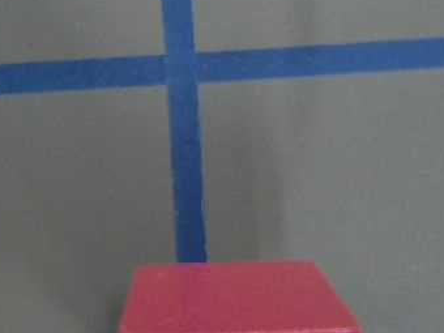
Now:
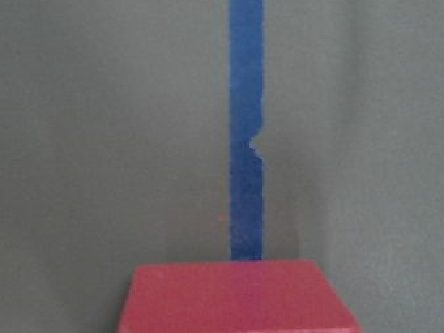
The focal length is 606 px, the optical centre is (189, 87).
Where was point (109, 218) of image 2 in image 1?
out of view
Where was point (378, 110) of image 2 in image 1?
out of view
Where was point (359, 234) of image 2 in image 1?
out of view
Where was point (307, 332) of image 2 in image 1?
moved
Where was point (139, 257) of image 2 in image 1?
out of view
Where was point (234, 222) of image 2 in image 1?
out of view
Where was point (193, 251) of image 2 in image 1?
out of view
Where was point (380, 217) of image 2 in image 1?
out of view
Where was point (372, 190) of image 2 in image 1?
out of view
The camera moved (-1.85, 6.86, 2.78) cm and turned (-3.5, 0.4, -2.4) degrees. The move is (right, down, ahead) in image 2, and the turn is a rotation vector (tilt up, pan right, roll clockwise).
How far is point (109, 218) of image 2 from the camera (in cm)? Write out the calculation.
Match in image 1: out of view, so can't triangulate
Estimated depth ~ 17.7 cm
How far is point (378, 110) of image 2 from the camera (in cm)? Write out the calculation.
Match in image 1: out of view, so can't triangulate
Estimated depth ~ 17.5 cm
